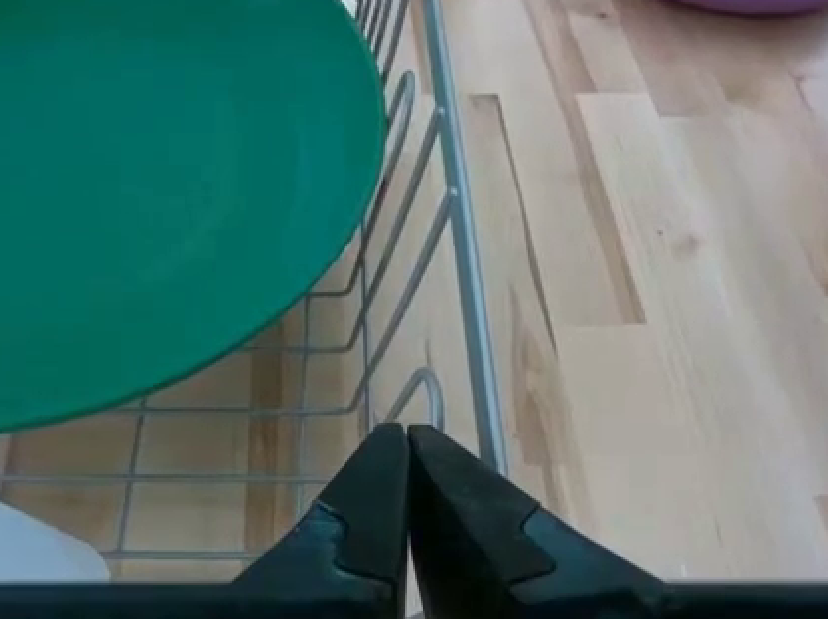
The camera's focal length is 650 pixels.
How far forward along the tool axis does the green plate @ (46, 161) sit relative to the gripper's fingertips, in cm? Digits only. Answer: 14.0
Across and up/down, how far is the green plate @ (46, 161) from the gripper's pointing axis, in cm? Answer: 11.9 to the left, then 3.7 up
